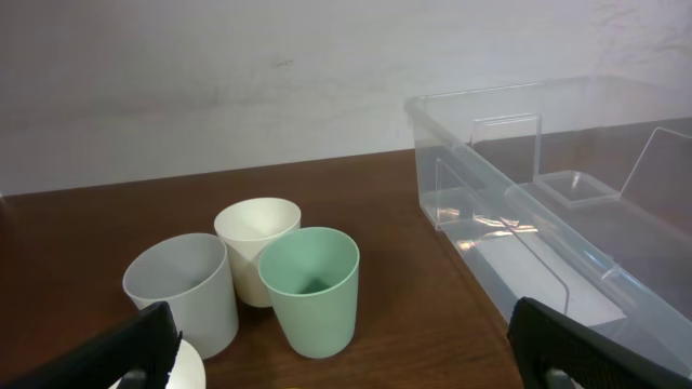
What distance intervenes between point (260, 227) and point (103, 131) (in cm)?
41.3

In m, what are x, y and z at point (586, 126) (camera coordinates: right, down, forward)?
(0.314, -0.090, 0.455)

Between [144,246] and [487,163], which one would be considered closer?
[487,163]

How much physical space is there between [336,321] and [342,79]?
42.8cm

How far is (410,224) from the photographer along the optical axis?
1.437 ft

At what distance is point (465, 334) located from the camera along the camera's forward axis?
0.956 feet

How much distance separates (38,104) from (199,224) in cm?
34.8

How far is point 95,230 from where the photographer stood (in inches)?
19.08

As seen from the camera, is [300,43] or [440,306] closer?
[440,306]

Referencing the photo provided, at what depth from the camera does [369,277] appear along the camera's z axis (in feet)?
1.182

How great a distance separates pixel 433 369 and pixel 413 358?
17mm

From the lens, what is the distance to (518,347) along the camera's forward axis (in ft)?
0.303

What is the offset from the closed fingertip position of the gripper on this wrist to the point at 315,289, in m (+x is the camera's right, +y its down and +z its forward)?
(-0.027, 0.051, 0.224)

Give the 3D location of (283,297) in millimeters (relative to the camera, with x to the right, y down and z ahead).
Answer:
(-42, 69, 235)

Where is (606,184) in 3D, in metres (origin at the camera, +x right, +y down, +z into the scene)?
(0.340, -0.015, 0.455)

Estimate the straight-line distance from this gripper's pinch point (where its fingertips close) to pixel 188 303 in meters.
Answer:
0.187

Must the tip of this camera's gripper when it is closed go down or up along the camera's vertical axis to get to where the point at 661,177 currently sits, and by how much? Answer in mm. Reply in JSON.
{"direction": "up", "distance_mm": 53}

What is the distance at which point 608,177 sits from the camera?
1.482 ft

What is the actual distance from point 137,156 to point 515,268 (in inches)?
23.82

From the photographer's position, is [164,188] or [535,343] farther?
[164,188]

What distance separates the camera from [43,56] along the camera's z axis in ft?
1.703

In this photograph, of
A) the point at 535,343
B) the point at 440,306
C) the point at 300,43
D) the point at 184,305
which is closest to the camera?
the point at 535,343

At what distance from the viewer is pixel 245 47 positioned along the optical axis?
1.769 feet

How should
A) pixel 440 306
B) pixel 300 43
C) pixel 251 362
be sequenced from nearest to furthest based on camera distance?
pixel 251 362
pixel 440 306
pixel 300 43

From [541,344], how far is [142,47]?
625 mm

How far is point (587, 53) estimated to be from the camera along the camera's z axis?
1.947 ft

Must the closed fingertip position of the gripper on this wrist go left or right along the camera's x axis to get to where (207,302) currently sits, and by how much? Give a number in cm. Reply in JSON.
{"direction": "left", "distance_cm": 10.0}
